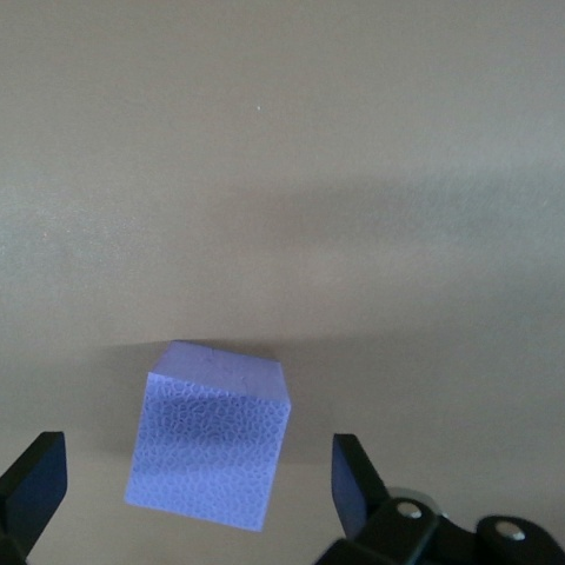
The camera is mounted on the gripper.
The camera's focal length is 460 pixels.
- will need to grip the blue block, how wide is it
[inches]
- about 2.3 inches
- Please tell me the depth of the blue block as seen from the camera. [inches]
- about 7.5 inches
